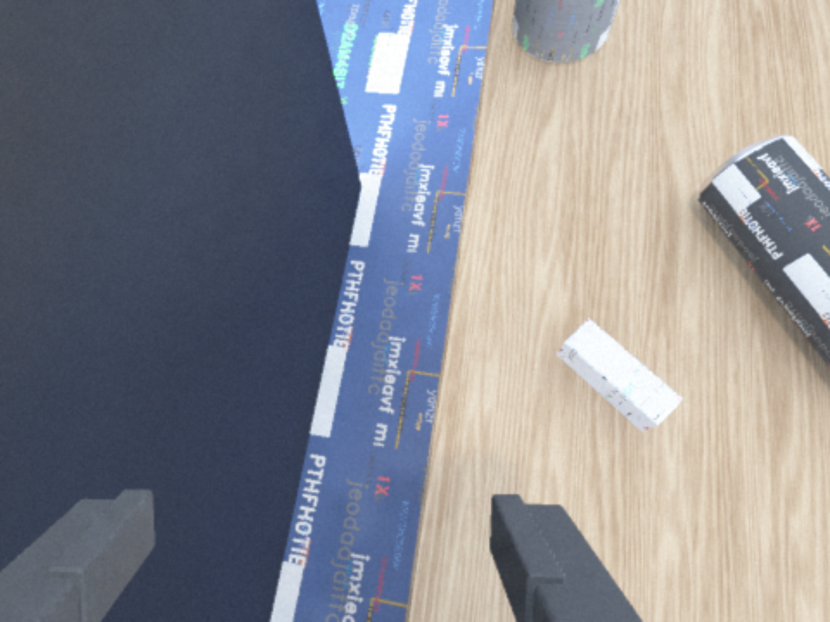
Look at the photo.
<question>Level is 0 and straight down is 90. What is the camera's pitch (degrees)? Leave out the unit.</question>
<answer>70</answer>
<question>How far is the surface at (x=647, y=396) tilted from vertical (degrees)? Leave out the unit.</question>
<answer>90</answer>
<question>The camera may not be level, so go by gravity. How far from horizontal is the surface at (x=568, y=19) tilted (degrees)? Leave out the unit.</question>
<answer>90</answer>
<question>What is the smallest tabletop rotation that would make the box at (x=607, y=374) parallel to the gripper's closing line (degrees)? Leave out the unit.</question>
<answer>47</answer>
